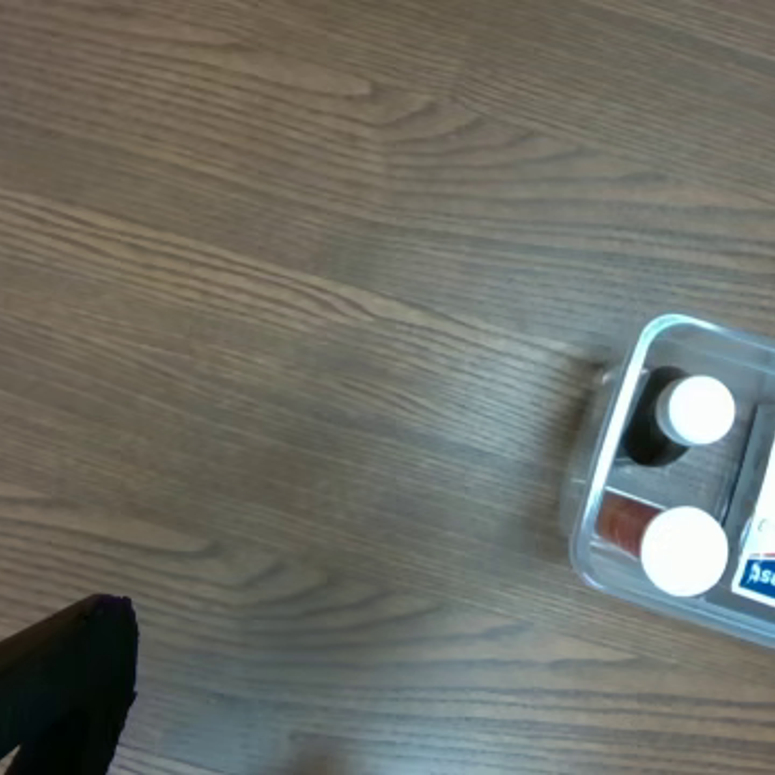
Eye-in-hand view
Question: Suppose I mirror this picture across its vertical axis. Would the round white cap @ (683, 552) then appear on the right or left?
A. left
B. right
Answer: A

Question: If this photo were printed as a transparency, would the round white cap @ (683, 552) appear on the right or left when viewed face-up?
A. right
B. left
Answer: A

